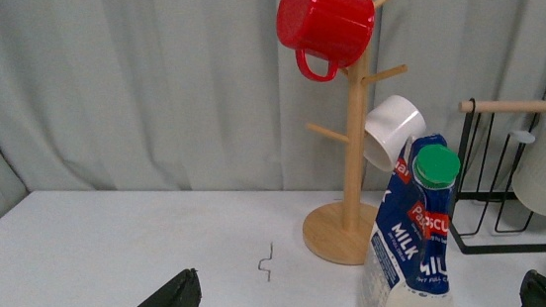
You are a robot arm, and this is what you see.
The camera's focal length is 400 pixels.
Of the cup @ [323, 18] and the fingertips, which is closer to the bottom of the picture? The fingertips are closer to the bottom edge than the cup @ [323, 18].
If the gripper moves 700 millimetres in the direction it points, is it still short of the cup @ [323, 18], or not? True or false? False.
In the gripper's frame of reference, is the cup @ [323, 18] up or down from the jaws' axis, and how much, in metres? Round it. The TCP, moving up or down in the gripper's frame to center on the cup @ [323, 18], needs to go 0.03 metres up.
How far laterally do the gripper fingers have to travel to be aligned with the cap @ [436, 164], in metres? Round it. Seen from the wrist camera, the cap @ [436, 164] is offset from the fingertips by 0.07 metres right.
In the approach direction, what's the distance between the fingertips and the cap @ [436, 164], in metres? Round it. Looking down the gripper's axis, the fingertips are behind the cap @ [436, 164] by 0.17 metres.
